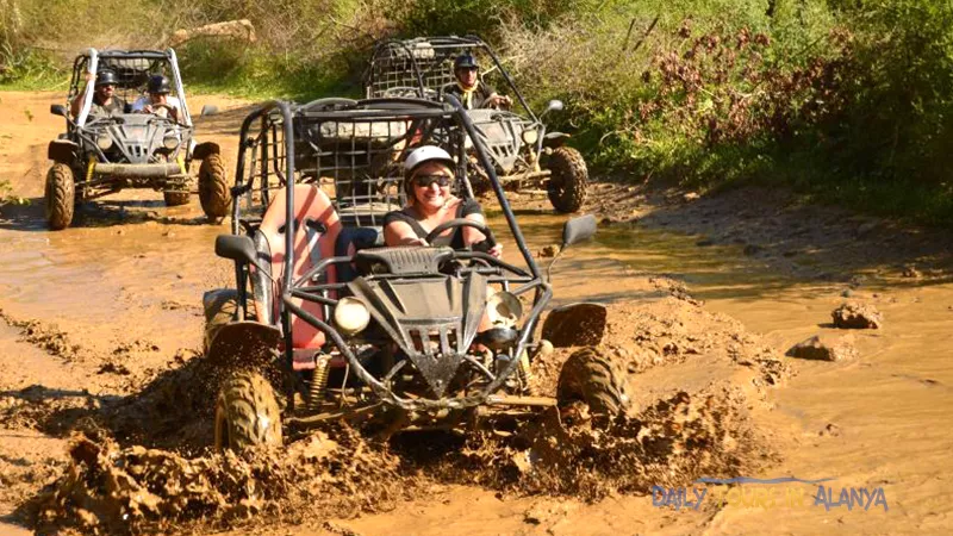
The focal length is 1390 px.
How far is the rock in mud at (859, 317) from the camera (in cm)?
807.8
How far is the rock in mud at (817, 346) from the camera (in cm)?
757.0
